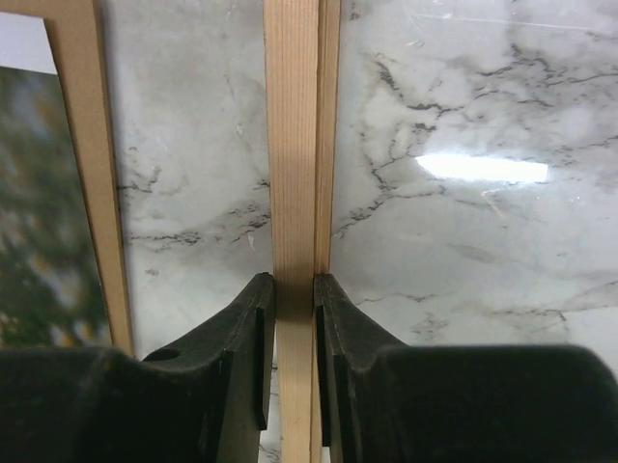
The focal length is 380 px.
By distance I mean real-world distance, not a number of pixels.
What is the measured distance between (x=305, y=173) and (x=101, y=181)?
0.083m

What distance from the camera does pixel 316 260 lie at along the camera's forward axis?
0.138m

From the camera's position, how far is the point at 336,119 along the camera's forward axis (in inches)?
5.06

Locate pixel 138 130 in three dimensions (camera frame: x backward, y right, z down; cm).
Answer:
(-13.8, -6.4, -3.8)

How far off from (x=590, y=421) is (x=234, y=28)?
12.8 cm

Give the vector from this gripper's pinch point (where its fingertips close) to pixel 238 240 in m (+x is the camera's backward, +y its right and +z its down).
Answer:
(-0.008, -0.024, -0.017)

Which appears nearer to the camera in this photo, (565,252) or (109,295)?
(565,252)

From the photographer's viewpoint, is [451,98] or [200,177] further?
[200,177]

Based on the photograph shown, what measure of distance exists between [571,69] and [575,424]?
0.121 metres

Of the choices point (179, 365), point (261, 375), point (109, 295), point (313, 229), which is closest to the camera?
point (179, 365)

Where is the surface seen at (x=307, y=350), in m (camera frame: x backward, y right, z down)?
(-0.153, -0.002, 0.047)

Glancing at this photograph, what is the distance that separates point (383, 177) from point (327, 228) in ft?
0.092

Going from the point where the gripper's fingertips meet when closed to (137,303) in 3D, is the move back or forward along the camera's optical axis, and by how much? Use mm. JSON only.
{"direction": "forward", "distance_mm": 32}

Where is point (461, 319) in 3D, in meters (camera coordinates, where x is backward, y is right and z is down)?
(-0.163, 0.065, 0.037)

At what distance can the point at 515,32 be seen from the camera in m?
0.110

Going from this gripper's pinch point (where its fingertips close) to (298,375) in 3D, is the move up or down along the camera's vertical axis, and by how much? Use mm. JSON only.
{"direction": "down", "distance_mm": 41}

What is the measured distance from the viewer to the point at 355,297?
0.538ft

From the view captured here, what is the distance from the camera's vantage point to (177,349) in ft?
0.253

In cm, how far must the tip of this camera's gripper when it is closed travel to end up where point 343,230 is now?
2.8

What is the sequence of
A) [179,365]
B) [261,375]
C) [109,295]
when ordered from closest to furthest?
[179,365] → [261,375] → [109,295]

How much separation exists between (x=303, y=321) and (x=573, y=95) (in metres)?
0.118

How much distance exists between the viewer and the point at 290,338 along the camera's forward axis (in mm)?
151

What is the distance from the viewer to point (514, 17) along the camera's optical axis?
109mm

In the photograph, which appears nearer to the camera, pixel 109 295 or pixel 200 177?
pixel 200 177

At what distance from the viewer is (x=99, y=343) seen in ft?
0.620

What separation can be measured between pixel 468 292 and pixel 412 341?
0.116 feet

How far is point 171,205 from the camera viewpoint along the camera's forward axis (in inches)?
6.00
